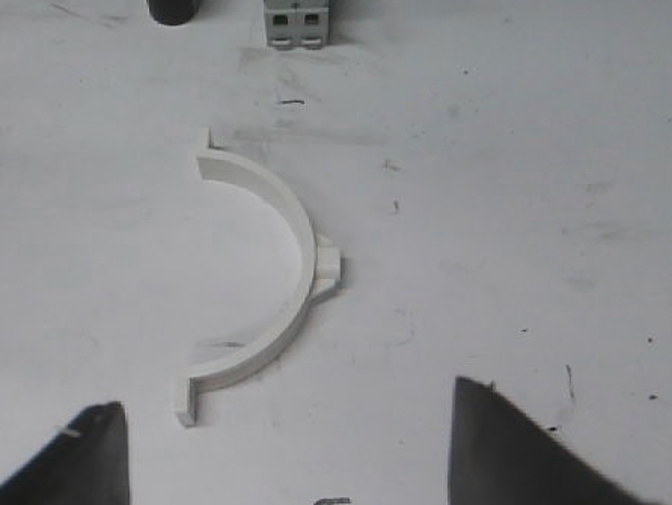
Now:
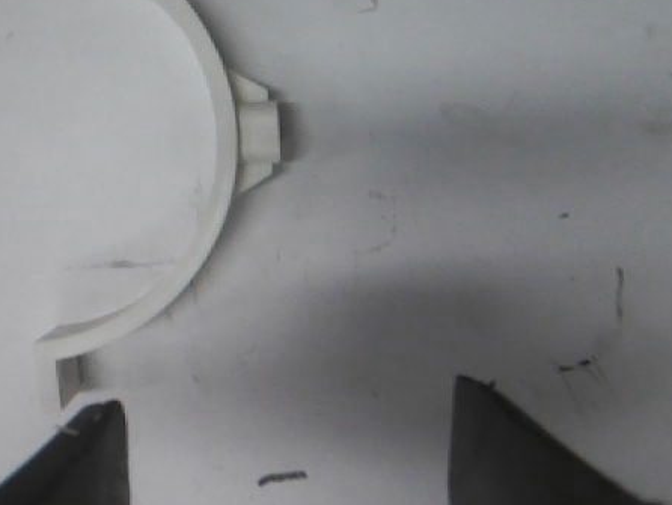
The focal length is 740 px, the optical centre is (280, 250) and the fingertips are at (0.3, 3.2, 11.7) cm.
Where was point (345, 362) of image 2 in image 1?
[379, 417]
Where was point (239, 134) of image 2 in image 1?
[316, 262]
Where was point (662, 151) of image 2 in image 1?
[583, 295]
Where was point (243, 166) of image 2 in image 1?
[316, 278]
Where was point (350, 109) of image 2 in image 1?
[383, 262]
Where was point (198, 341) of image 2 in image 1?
[278, 397]
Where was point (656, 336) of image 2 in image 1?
[601, 413]
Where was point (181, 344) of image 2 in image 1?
[266, 398]
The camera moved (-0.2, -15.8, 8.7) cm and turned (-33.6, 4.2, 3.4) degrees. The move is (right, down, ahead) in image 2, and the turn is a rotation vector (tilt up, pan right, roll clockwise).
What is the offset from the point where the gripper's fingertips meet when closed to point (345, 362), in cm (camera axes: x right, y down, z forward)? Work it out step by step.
In image 1: (379, 417)
Lens distortion: small
With the camera's turn undone = (379, 417) rotated by (33.6, -4.2, -3.4) degrees = (322, -37)
Disparity in y = -37 − 362 = -399 px
Pixels from centre = -37 − 250 = -287 px
Depth = (focal length × move down − pixels from centre × move ahead) ÷ disparity = (740 × (-15.8) − (-287) × 8.7) ÷ (-399) = (-11692 − (-2496.9)) ÷ (-399) = -9195.1 ÷ (-399) = 23.0 cm
Right of the camera = (x − centre x) × depth ÷ focal length = (345 − 280) × 23.0 ÷ 740 = 2.0 cm
Down from the camera = (y − centre y) × depth ÷ focal length = (362 − 250) × 23.0 ÷ 740 = 3.5 cm
From the fingertips = (right, down, depth) − fingertips = (2.0, 3.5, 23.0) − (0.3, 3.2, 11.7) = (1.7, 0.3, 11.3) cm
Between the fingers? no
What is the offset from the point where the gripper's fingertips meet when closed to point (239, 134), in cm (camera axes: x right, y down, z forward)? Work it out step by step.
In image 1: (316, 262)
Lens distortion: small
With the camera's turn undone = (316, 262) rotated by (33.6, -4.2, -3.4) degrees = (248, -225)
Disparity in y = -225 − 134 = -359 px
Pixels from centre = -225 − 250 = -475 px
Depth = (focal length × move down − pixels from centre × move ahead) ÷ disparity = (740 × (-15.8) − (-475) × 8.7) ÷ (-359) = (-11692 − (-4132.5)) ÷ (-359) = -7559.5 ÷ (-359) = 21.1 cm
Right of the camera = (x − centre x) × depth ÷ focal length = (239 − 280) × 21.1 ÷ 740 = -1.2 cm
Down from the camera = (y − centre y) × depth ÷ focal length = (134 − 250) × 21.1 ÷ 740 = -3.3 cm
From the fingertips = (right, down, depth) − fingertips = (-1.2, -3.3, 21.1) − (0.3, 3.2, 11.7) = (-1.5, -6.5, 9.4) cm
Between the fingers? no
